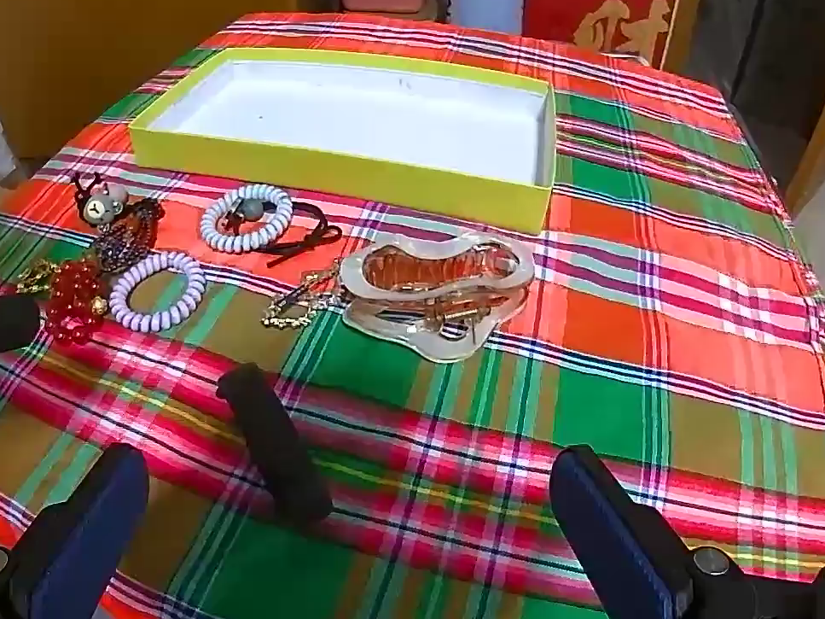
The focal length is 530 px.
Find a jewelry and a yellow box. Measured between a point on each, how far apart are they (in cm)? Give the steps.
Jewelry: at (165, 260), depth: about 27.9 cm
Yellow box: at (497, 202), depth: about 28.0 cm
Difference across the image: about 18.7 cm
Depth difference = 28.0 - 27.9 = 0.1 cm
Total distance = sqrt(difference across the image^2 + depth difference^2) = sqrt(18.7^2 + 0.1^2) = 18.7 cm
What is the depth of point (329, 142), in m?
0.356
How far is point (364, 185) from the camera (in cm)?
30.2
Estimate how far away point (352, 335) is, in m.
0.248
